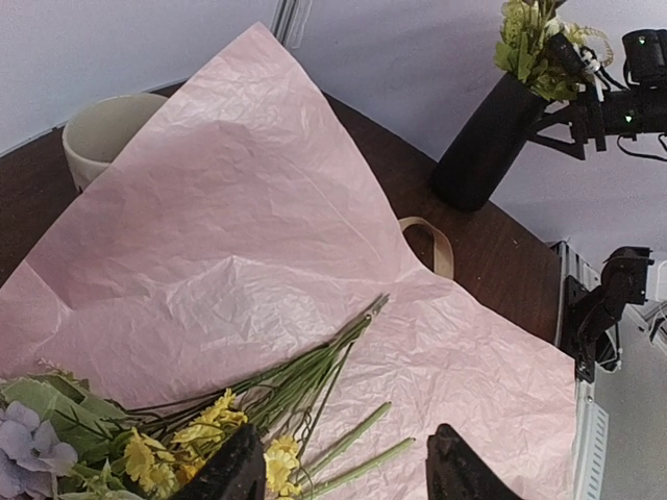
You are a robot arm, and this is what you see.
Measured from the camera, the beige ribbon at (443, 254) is 430 millimetres away.
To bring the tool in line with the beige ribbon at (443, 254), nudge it right.
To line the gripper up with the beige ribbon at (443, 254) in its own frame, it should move 123 millimetres right and 84 millimetres down.
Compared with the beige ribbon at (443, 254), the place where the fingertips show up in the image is lower.
